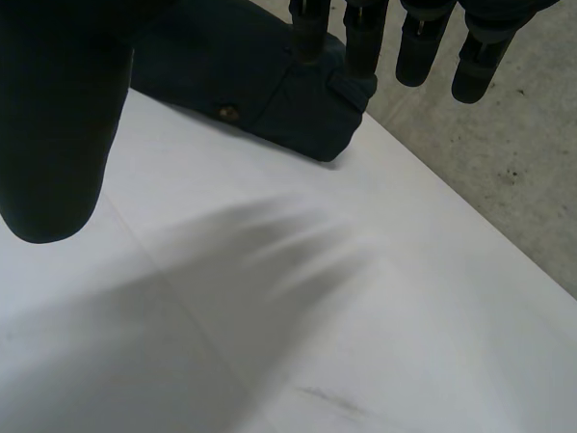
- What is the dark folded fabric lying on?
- The dark fabric is lying on a white surface.
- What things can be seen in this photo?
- In view are a dark robot hand, a dark piece of fabric with a button, a white tabletop with a shadow on it, and a grey speckled floor.
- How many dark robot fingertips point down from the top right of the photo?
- Four dark fingertips point down from the top right.
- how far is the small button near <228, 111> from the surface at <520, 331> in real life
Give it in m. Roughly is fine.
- 0.36 metres.
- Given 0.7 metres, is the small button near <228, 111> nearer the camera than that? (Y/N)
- Y.
